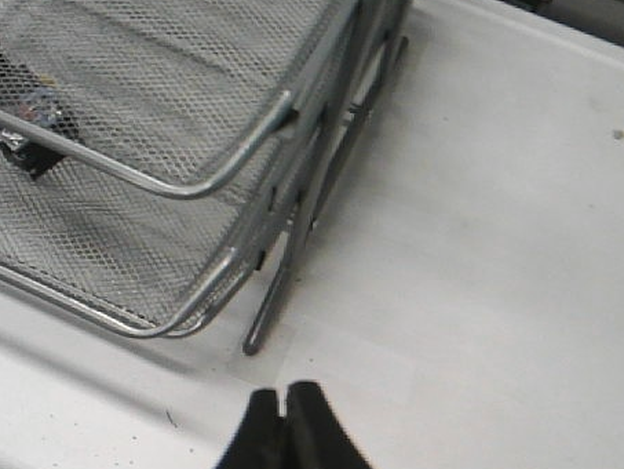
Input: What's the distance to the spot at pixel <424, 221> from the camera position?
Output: 46 centimetres.
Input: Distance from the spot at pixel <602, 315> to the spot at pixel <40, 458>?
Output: 35 centimetres.
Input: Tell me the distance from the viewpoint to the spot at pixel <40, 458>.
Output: 35 centimetres.
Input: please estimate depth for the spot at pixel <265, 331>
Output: 40 centimetres.
